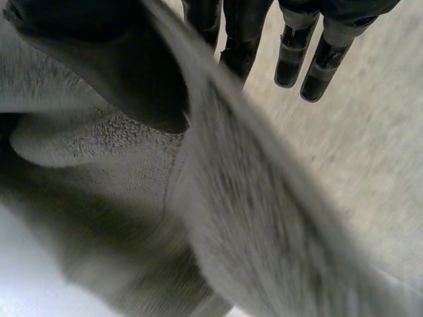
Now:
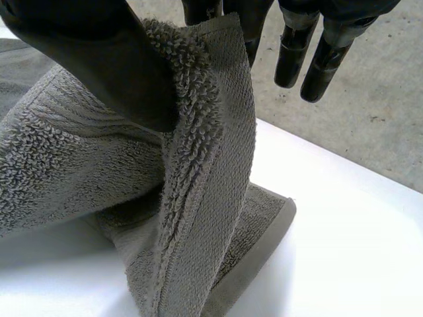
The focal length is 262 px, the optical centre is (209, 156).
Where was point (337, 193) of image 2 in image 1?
out of view
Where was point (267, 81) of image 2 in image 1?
[327, 192]
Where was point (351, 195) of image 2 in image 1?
out of view
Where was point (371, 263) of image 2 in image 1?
out of view
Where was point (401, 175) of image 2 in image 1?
out of view
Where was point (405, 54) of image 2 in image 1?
out of view
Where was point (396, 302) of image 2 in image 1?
out of view
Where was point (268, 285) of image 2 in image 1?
out of view
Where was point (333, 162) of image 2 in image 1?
out of view
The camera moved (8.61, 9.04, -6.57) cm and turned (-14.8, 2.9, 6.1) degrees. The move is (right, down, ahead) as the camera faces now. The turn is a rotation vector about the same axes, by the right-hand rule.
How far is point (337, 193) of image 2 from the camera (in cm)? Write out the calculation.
Same point in image 1: out of view, so can't triangulate
Depth ≈ 48.3 cm
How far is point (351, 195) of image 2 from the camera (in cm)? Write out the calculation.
Same point in image 1: out of view, so can't triangulate
Depth ≈ 48.7 cm
